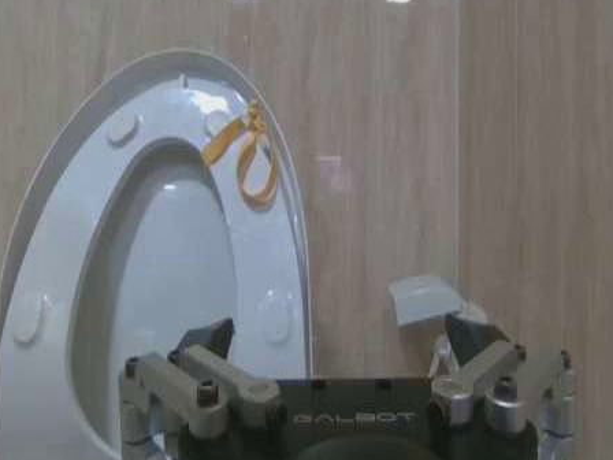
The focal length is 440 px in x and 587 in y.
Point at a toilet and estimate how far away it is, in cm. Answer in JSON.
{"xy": [142, 244], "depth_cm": 60.6}
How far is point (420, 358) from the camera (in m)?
0.822
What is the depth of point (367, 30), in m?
0.874
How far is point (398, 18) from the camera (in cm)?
87.5
